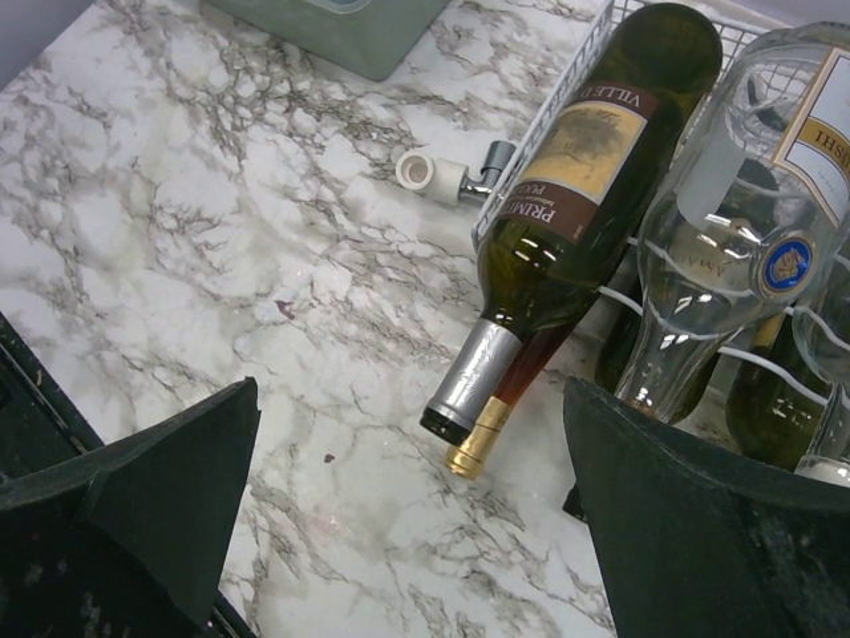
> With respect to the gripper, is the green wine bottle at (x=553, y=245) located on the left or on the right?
Right.
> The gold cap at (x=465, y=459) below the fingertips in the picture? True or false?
True.
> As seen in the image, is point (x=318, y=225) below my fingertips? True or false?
False.
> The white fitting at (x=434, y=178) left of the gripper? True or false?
False.
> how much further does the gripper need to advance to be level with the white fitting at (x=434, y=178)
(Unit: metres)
Around 0.308 metres.
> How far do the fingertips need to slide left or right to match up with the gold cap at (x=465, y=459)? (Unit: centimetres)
3.3 centimetres right.
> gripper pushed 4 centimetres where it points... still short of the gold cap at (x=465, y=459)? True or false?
True.
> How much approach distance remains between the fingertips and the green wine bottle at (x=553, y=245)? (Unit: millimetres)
Around 126 millimetres.
